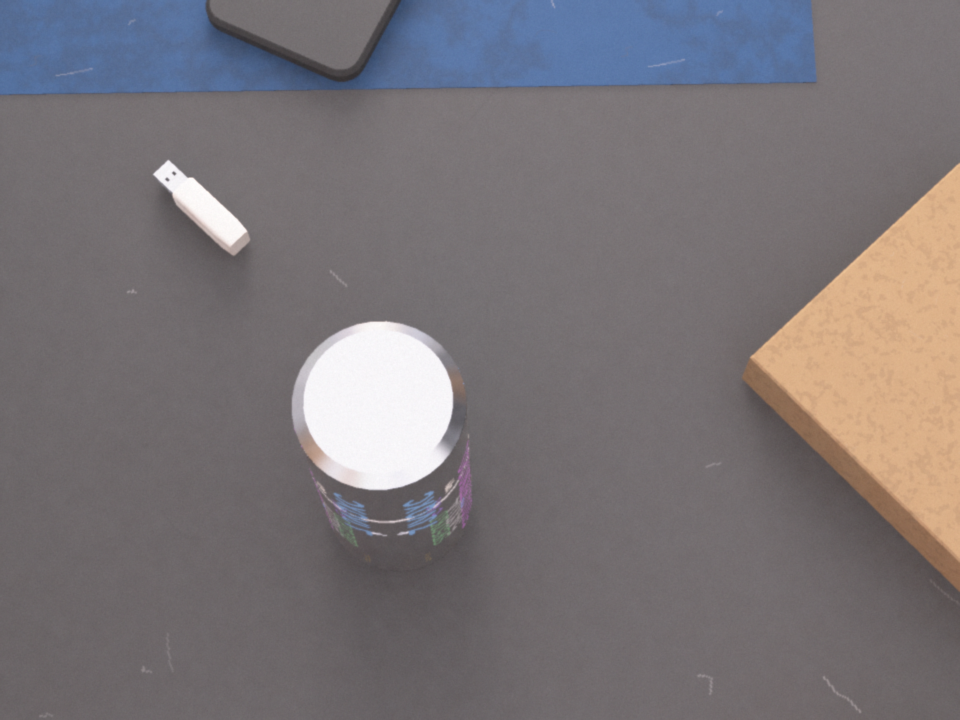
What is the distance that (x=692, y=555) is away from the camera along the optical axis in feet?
2.323

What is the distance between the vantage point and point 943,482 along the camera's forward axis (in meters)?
0.687

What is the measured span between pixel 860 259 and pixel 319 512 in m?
0.218

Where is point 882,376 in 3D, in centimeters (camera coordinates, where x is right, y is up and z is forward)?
(14.4, -0.6, 69.9)

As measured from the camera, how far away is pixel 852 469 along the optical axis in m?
0.700

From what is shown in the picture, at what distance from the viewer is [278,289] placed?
0.740m

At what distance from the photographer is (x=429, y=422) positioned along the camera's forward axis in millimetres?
585

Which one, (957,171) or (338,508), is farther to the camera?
(957,171)

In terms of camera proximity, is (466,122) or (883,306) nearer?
(883,306)

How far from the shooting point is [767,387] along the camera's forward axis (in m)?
0.711

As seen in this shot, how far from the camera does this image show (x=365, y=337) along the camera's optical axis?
1.946 ft

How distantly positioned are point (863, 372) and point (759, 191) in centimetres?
9.1

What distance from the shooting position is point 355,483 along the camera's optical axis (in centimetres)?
58.3

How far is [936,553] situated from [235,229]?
28.3 cm

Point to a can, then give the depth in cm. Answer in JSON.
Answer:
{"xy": [387, 443], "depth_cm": 58.3}

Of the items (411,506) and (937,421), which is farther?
(937,421)

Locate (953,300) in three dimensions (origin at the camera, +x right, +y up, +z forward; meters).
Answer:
(0.172, 0.022, 0.708)

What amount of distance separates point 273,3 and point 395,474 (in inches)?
10.25
